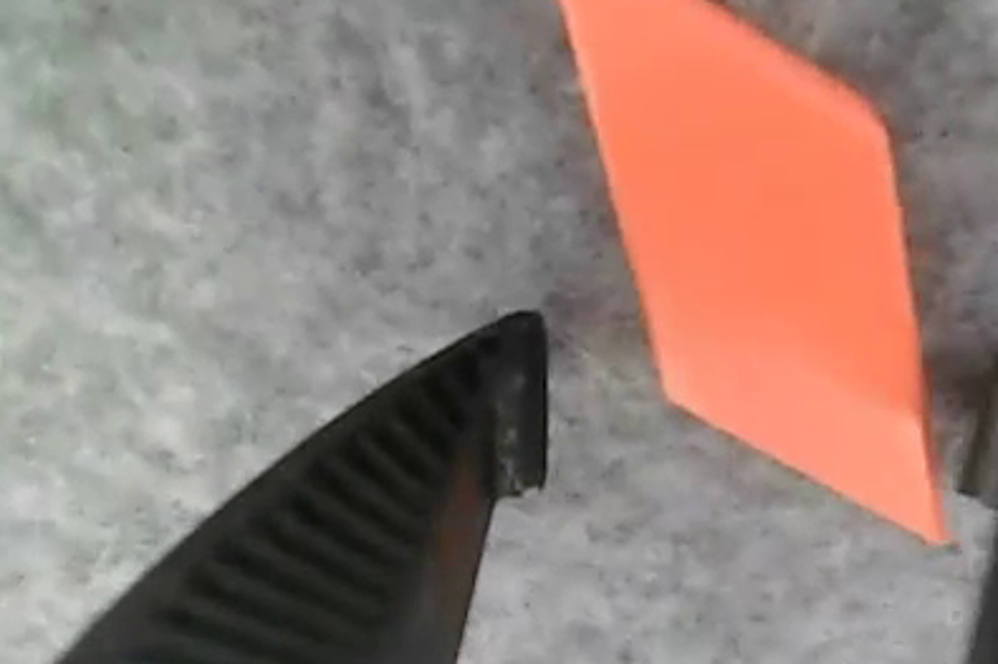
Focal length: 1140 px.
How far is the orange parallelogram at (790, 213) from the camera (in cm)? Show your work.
Actual span ≈ 2.6 cm
Opposite edges: (629, 257), (895, 186)
Span in pixels = √((895 - 629)² + (257 - 186)²) = 275 px
Depth = focal length · actual span / span in pixels = 1140 · 2.6 / 275 = 10.8 cm
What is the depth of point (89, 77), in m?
0.114
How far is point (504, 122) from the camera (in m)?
0.113
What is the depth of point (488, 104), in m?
0.112
